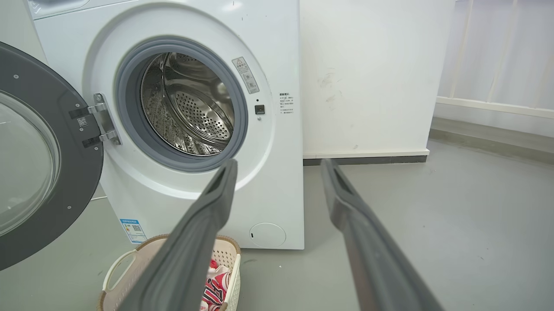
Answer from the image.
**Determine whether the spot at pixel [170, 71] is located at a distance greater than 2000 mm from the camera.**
no

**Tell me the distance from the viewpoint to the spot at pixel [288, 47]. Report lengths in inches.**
Close to 16.8 in.

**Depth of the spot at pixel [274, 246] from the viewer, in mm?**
It's about 674 mm away.

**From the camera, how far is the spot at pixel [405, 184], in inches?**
Maybe 38.5 in.

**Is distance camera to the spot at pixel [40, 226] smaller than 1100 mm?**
yes

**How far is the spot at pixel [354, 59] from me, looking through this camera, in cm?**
Roughly 95.8 cm.

